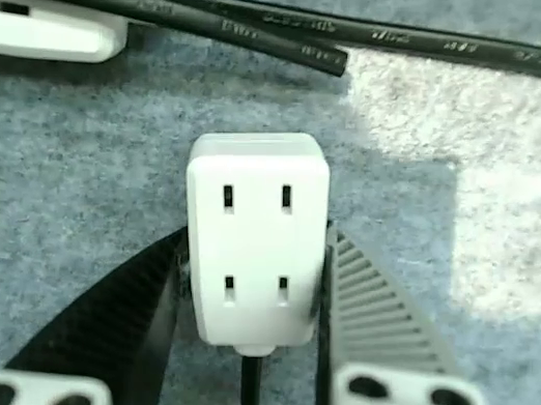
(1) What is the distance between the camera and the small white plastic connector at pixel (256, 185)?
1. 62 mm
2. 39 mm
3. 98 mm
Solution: 3. 98 mm
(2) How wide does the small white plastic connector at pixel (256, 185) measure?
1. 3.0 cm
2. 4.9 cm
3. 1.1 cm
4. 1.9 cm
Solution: 1. 3.0 cm
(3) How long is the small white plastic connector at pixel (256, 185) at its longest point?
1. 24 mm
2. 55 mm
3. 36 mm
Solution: 2. 55 mm
